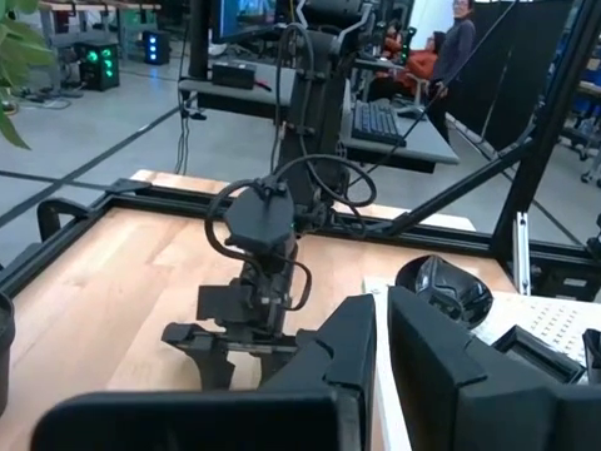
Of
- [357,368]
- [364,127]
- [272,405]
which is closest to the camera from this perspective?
[272,405]

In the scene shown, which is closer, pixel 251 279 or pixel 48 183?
pixel 251 279

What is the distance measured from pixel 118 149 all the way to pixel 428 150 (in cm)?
291.0

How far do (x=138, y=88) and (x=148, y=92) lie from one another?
16.4cm

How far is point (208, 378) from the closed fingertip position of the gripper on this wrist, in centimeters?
35.3

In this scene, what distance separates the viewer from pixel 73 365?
0.442 m

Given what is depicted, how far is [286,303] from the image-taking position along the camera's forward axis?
0.432 meters

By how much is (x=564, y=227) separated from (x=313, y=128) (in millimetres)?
3107

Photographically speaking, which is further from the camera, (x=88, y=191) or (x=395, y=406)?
(x=88, y=191)

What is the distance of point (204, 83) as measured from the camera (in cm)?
112.6

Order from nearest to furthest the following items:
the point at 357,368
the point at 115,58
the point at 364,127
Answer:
the point at 357,368 → the point at 364,127 → the point at 115,58

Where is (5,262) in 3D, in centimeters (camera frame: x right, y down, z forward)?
(-134.7, 17.1, 198.1)

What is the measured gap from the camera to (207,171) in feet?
9.767

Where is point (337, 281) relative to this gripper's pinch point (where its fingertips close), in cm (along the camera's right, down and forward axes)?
(3.9, 6.7, 52.4)

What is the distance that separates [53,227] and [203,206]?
235 mm

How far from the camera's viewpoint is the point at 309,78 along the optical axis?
0.465m

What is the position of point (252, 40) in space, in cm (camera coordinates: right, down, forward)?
(-14.1, -55.4, 123.6)

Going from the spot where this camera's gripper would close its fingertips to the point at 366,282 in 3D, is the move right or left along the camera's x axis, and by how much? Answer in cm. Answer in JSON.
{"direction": "right", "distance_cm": 4.6}

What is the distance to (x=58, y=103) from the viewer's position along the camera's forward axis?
13.898 feet

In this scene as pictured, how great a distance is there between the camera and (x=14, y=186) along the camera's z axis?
265.8cm

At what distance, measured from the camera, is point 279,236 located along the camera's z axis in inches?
14.73

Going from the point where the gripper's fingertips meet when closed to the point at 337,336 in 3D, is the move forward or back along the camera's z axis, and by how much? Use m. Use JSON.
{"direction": "back", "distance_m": 0.033}

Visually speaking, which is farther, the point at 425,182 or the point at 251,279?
the point at 425,182

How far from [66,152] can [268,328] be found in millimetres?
3333

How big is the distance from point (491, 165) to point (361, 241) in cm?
26.8

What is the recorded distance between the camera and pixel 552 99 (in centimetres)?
62.7

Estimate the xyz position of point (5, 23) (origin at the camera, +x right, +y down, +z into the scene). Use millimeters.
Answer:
(-154, -106, 228)
